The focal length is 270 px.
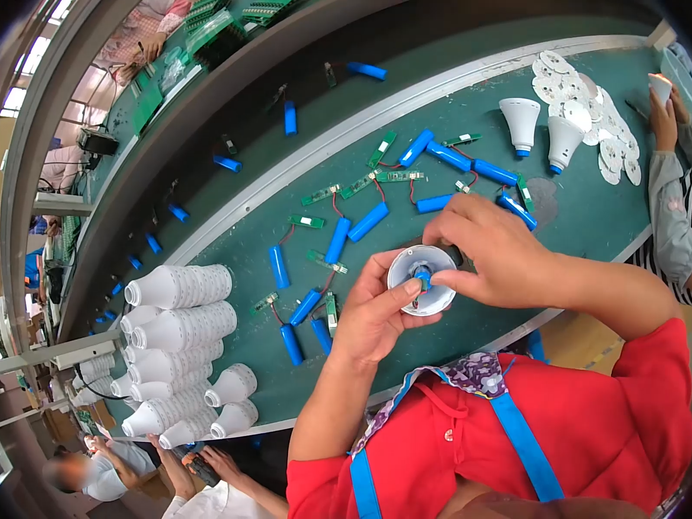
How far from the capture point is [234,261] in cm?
43.7

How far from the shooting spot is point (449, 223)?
19.2 centimetres

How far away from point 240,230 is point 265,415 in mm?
354

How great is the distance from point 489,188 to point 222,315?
465mm

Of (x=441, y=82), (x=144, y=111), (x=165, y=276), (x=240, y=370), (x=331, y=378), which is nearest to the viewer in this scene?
(x=331, y=378)

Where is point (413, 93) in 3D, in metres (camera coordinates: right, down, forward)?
(0.106, -0.262, 0.350)

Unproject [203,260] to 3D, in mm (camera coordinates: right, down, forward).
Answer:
(-272, 0, 457)

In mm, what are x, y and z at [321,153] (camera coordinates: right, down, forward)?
(-38, -165, 390)

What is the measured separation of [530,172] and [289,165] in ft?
1.25

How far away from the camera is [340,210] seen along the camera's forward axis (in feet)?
1.26

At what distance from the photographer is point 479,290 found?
0.19 meters

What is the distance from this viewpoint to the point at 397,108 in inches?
14.05

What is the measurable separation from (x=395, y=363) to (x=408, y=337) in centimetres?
4.7

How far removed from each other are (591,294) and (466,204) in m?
0.14

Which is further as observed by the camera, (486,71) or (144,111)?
(144,111)

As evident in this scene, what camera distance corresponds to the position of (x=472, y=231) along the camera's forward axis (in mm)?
181

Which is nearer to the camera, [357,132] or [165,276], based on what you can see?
[165,276]

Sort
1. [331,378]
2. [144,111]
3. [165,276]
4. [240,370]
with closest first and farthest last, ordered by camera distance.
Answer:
[331,378]
[165,276]
[240,370]
[144,111]

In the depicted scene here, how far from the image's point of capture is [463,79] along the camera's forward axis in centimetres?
32.5

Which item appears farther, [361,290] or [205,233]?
[205,233]

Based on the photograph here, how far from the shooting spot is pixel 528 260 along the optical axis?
6.46 inches

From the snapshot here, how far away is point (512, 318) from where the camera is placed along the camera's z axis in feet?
1.08

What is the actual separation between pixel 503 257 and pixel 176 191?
0.59 metres
